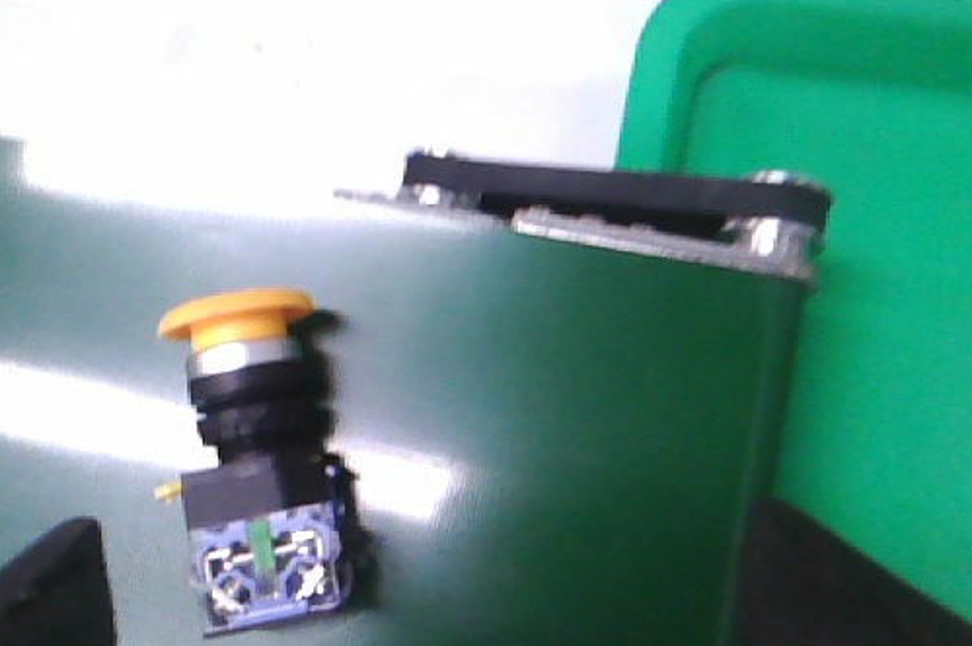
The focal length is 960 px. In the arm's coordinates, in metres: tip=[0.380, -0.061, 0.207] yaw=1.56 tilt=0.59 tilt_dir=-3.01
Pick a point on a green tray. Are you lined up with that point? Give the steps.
Green tray: pixel (898, 90)
Where the gripper would land: (488, 563)
Gap right in the picture ≈ 0.133 m
Gap up in the picture ≈ 0.143 m
Picture right, in the arm's axes = (cos(yaw), sin(yaw)) = (cos(1.56), sin(1.56)) = (0.011, 1.000)
Picture up, in the arm's axes = (-sin(yaw), cos(yaw)) = (-1.000, 0.011)
Move = gap right × picture right + gap up × picture up = 0.133 × (0.011, 1.000) + 0.143 × (-1.000, 0.011) = (-0.142, 0.135) m
Target = tip + move = (0.380, -0.061) + (-0.142, 0.135) = (0.238, 0.074) m
Distance to move = √((-0.142)² + 0.135²) = 0.196 m
Lined up (within 0.02 m)? 0.196 ≥ 0.02, so no
